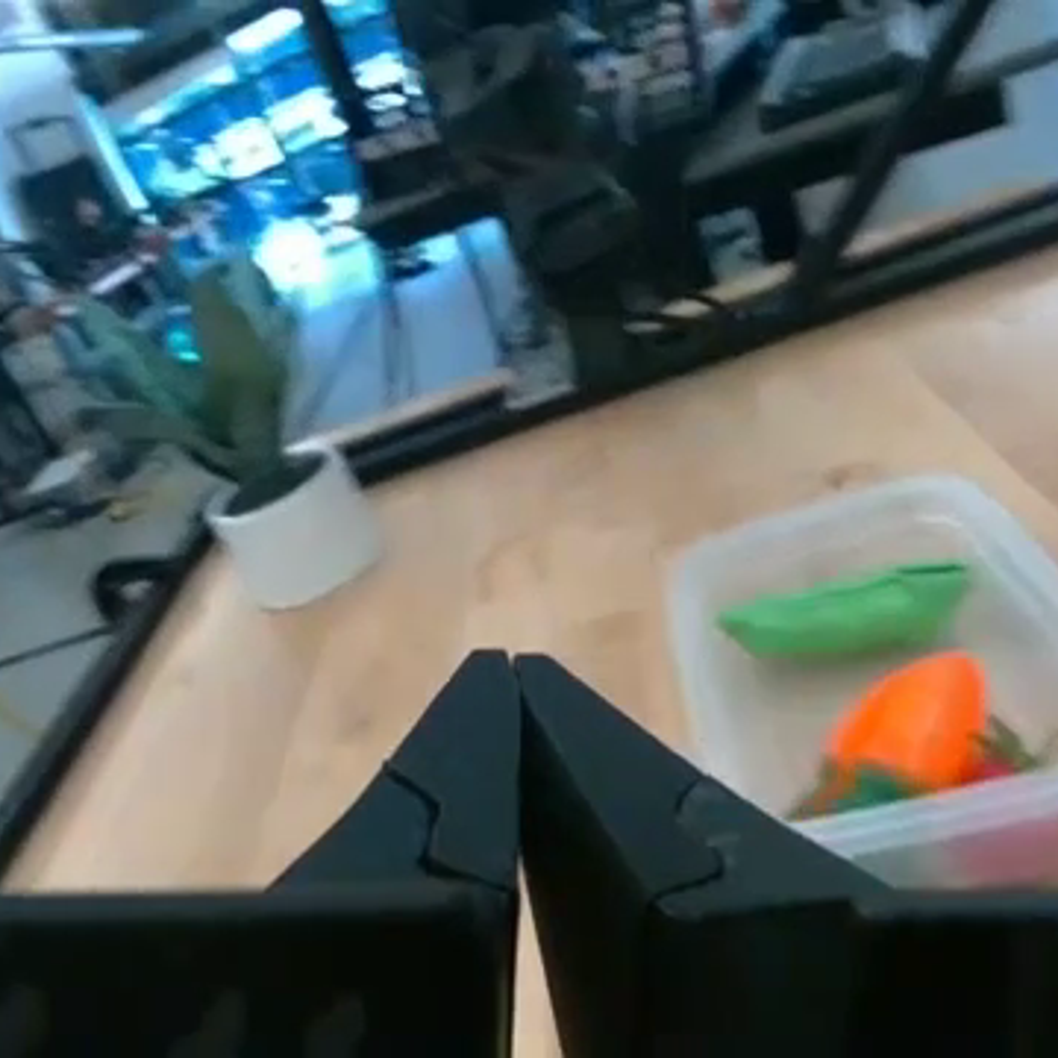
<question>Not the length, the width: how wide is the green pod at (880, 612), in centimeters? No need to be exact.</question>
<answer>3 centimeters.</answer>
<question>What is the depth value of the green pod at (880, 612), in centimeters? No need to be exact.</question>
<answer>36 centimeters.</answer>
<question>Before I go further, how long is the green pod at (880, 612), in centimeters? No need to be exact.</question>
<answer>9 centimeters.</answer>
